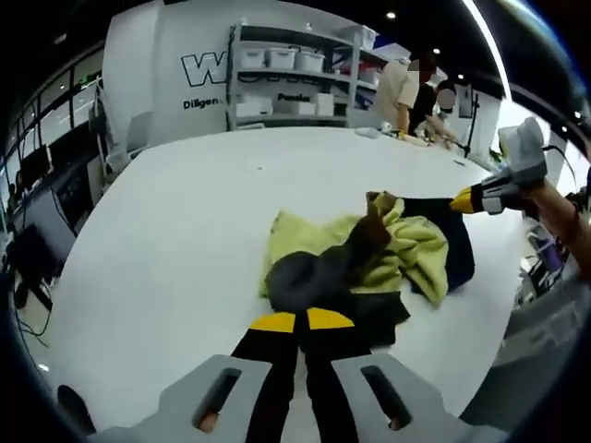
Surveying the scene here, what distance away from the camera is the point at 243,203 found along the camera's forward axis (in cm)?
34.0

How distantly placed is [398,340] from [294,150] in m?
0.597

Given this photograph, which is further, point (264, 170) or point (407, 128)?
point (407, 128)

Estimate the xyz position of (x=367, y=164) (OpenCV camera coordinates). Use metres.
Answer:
(0.215, -0.178, 0.571)

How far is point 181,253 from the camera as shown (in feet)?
0.759

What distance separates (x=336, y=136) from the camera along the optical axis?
0.901 metres

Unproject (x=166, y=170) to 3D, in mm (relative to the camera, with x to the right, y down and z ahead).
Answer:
(-391, -151, 468)

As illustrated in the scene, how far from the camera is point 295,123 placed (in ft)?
8.109

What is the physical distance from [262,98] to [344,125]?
132.3 cm

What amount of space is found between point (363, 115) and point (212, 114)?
1.847 m

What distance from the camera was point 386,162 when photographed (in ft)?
2.028

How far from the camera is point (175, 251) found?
232 mm

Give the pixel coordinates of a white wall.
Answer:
(176, 56)

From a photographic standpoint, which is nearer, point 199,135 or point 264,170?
point 264,170

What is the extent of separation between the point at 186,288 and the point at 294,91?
2.903 meters

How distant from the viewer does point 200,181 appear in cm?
40.7

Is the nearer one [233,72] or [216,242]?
[216,242]

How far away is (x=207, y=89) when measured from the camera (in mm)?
1827
